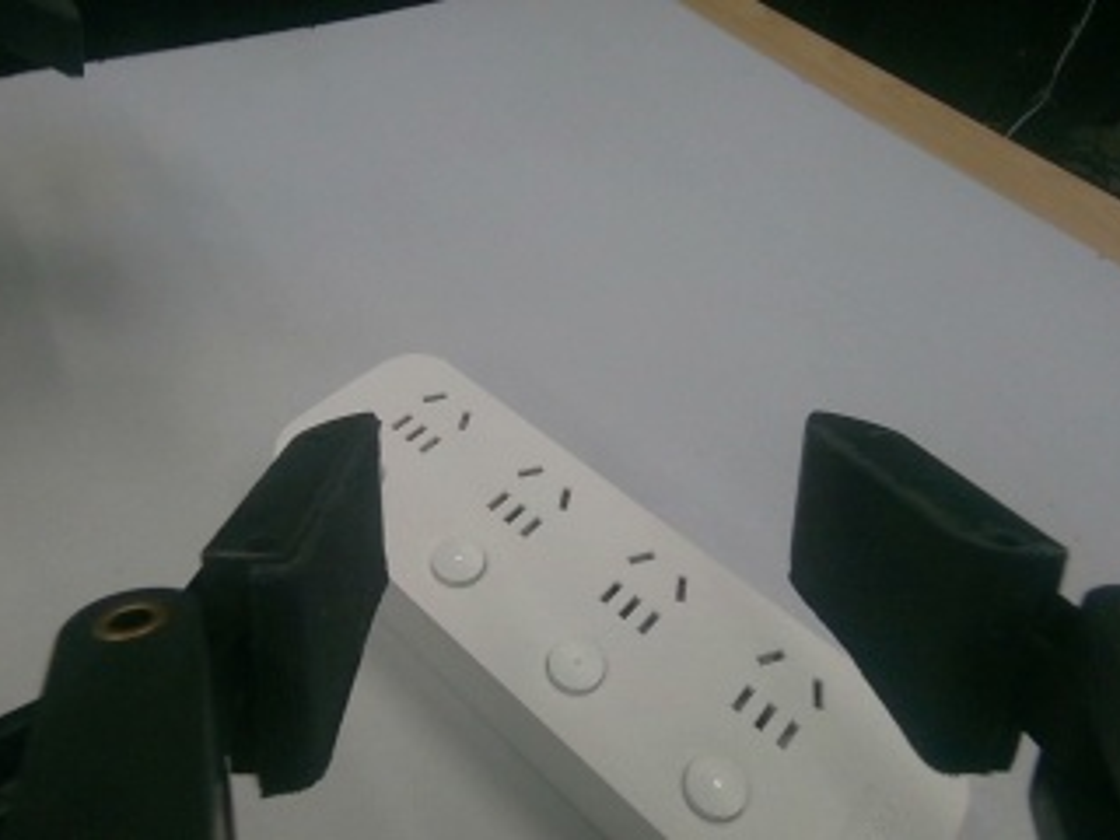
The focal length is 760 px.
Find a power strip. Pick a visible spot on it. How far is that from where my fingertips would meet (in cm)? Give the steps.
Where the fingertips would meet: pixel (566, 464), depth ≈ 11.2 cm
Power strip: pixel (701, 722), depth ≈ 18.5 cm
Forward = object depth − fingertip depth = 18.5 − 11.2 = 7.3 cm
Right of the fingertips ≈ 3.9 cm
Down from the fingertips ≈ 6.7 cm
Distance = √(forward² + right² + down²) = √(7.3² + 3.9² + 6.7²) = 10.6 cm
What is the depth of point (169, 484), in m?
0.259
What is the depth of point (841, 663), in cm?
19.7
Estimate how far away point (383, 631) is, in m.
0.230
